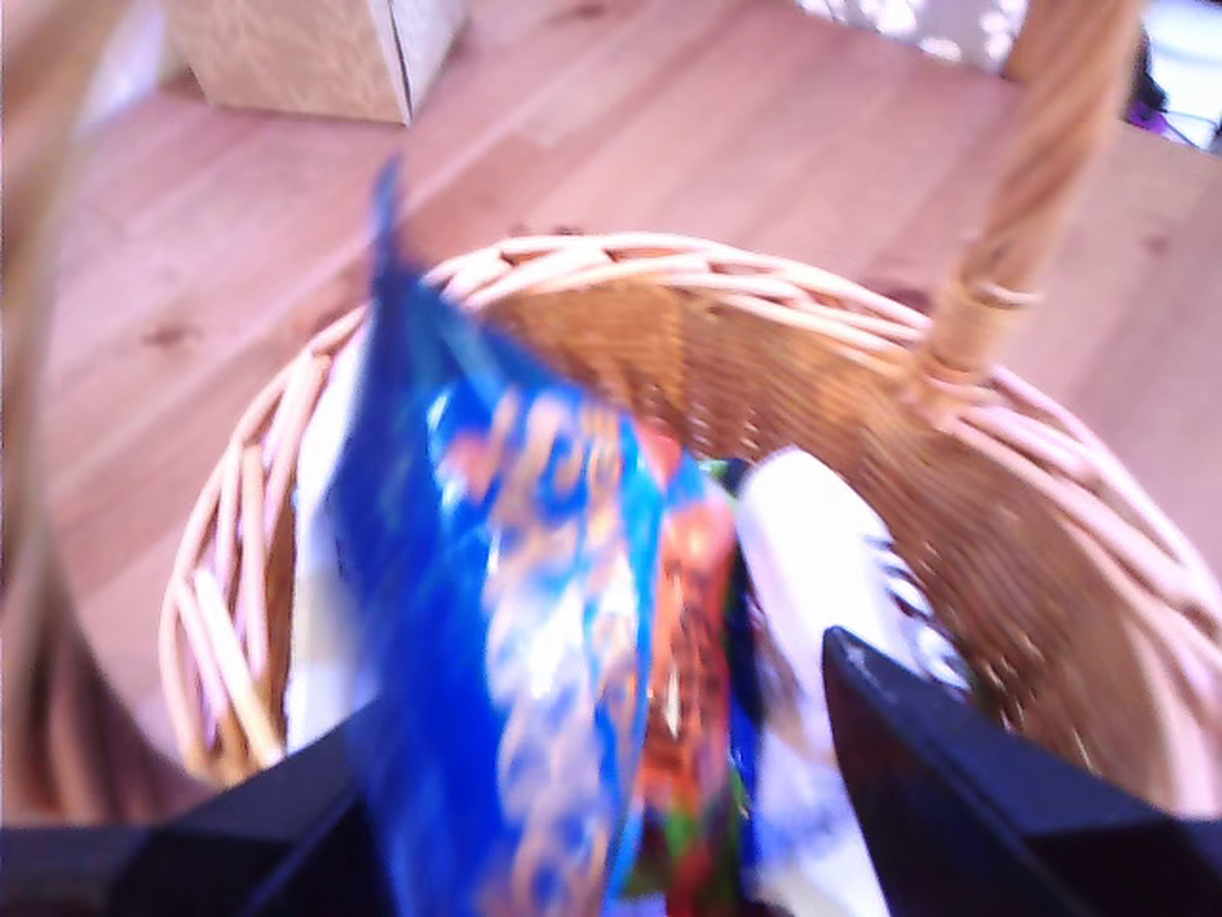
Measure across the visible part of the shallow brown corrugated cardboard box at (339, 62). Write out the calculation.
Physical size ≈ 12.2 cm
Opposite edges: (188, 62), (442, 62)
Size in pixels = 442 − 188 = 254 px
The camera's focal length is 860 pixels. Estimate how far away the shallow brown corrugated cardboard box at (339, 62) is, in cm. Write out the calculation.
Depth = focal length × physical size / size in pixels = 860 × 12.2 / 254 = 41.3 cm
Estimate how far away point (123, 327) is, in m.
0.371
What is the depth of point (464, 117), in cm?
43.2
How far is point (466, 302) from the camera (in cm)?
21.1
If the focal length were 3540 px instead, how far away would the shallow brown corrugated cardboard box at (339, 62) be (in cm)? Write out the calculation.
Depth = focal length × physical size / size in pixels = 3540 × 12.2 / 254 = 170.0 cm
